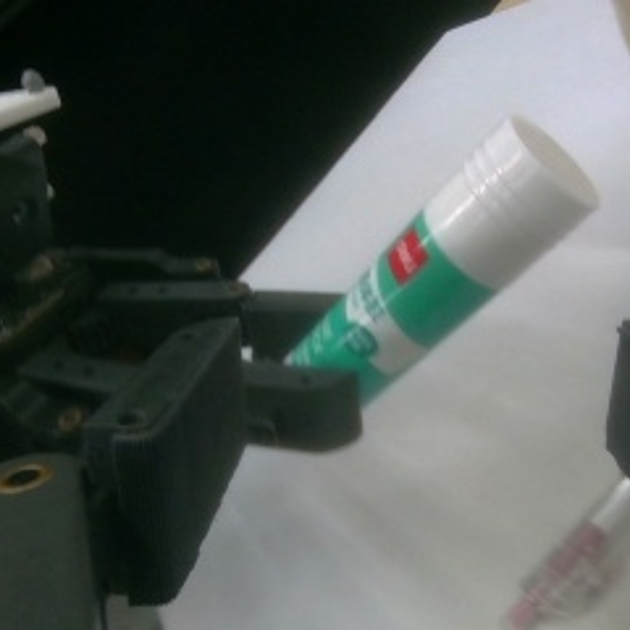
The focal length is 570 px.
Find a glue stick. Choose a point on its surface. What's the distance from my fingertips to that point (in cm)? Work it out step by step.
Where the fingertips would meet: at (419, 348), depth ≈ 11.2 cm
Glue stick: at (521, 195), depth ≈ 10.6 cm
Ahead = object depth − fingertip depth = 10.6 − 11.2 = -0.6 cm
Right of the fingertips ≈ 1.8 cm
Down from the fingertips ≈ -2.9 cm
Total distance = √(ahead² + right² + down²) = √((-0.6)² + 1.8² + (-2.9)²) = 3.5 cm
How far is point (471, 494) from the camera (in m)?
0.200
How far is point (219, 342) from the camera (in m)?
0.087
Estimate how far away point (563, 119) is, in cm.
32.3
